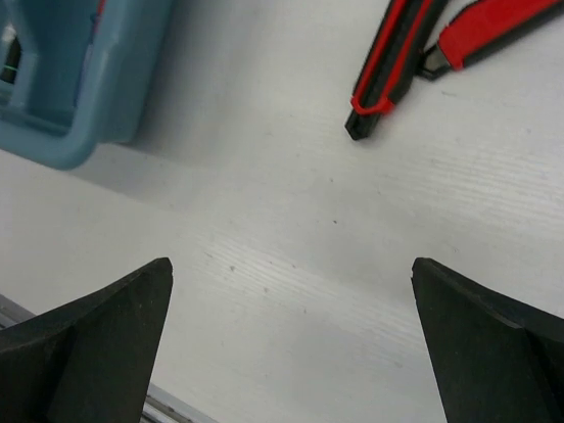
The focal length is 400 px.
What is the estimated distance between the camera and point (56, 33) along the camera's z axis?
1.082 ft

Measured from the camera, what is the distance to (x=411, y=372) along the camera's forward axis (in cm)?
24.9

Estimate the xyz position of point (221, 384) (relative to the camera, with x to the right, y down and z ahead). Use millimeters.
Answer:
(-45, 129, 302)

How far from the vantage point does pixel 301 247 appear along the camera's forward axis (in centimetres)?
28.2

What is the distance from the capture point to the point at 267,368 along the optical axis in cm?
28.8

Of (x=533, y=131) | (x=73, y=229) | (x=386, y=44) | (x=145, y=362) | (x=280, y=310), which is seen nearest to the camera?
(x=145, y=362)

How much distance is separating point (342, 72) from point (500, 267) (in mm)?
163

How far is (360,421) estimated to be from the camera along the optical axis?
26.0 centimetres

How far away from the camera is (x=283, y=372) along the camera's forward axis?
28.3 centimetres

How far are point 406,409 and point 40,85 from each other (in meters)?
0.367

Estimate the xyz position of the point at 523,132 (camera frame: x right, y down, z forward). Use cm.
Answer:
(14.3, -4.7, 23.1)

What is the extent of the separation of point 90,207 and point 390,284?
0.879 feet

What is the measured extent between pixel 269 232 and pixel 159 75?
0.168 m

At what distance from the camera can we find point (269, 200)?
0.294m

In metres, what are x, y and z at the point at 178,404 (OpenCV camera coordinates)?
(-0.081, 0.150, 0.316)

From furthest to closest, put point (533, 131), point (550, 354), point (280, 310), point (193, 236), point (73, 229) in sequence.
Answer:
point (73, 229) > point (193, 236) > point (280, 310) > point (533, 131) > point (550, 354)

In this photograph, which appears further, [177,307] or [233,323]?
[177,307]

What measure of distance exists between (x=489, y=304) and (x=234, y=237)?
226 millimetres

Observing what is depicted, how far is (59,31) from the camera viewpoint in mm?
331

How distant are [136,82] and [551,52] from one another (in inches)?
10.75

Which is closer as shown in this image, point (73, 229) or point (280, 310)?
point (280, 310)

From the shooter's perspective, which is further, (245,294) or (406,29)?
(245,294)

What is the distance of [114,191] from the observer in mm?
352
